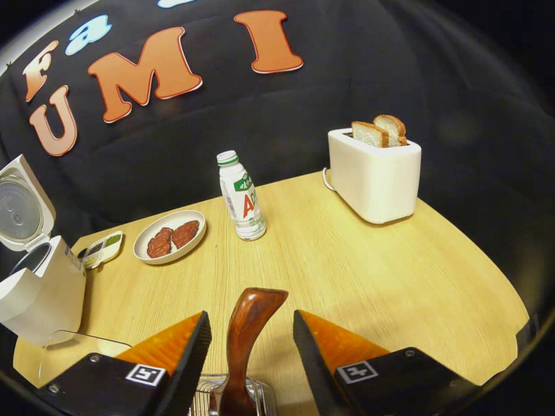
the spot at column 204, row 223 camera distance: 47.1 cm
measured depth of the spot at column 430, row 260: 25.8 cm
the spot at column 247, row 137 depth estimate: 60.3 cm
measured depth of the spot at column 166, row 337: 9.4 cm
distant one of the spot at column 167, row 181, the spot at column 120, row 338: the spot at column 167, row 181
